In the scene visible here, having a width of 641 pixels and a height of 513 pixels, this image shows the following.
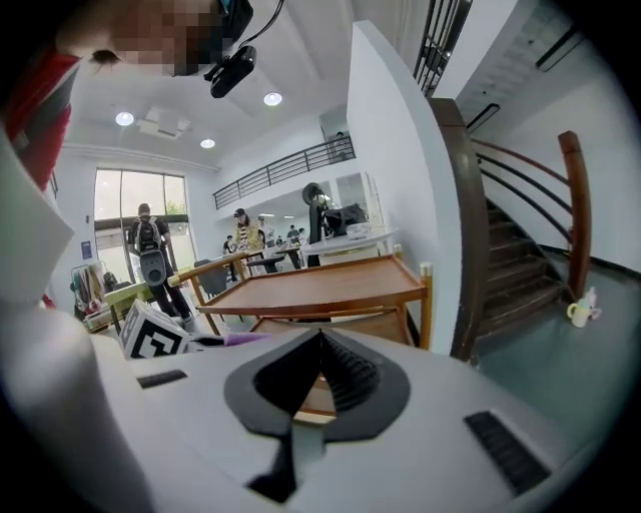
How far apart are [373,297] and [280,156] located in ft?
18.483

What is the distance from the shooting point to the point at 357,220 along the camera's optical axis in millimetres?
1155

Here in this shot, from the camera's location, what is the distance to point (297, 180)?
4.477m

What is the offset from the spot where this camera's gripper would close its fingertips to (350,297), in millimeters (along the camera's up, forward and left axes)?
(-31, 193, -62)

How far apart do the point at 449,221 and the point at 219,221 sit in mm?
7042

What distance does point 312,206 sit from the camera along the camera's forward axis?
33.97 inches

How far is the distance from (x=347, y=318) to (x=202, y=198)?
677.6 cm

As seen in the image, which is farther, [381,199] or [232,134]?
[232,134]

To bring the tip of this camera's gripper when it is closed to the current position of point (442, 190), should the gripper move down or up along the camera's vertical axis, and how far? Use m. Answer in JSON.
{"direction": "up", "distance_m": 0.291}

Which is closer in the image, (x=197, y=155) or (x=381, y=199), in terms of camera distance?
(x=381, y=199)

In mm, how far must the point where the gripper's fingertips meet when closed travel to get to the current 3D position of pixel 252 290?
454

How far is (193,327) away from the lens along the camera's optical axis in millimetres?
1530

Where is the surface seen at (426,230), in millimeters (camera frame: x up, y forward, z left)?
(109, 583, -450)

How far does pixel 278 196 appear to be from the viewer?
4.711 meters

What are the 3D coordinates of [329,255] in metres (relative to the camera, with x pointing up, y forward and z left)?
(-0.001, 0.607, -0.024)

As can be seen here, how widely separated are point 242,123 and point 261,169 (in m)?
1.915

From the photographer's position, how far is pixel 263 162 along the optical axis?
15.207ft

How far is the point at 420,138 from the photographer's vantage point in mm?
425

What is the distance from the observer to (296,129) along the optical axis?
4187mm

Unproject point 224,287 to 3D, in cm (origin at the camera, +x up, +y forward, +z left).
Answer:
(-34.0, 146.4, 106.6)

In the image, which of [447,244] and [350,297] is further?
[447,244]

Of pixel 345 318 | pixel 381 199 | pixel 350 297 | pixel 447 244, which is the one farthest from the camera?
pixel 381 199

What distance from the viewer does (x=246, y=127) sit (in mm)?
4146

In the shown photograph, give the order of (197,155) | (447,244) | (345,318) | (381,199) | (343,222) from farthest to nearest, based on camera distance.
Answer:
(197,155) > (381,199) > (343,222) > (345,318) > (447,244)

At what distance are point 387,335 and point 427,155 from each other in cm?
64.8

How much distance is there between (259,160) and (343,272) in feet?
19.313

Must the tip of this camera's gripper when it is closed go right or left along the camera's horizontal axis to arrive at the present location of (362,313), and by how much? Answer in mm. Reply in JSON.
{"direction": "right", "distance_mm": 163}
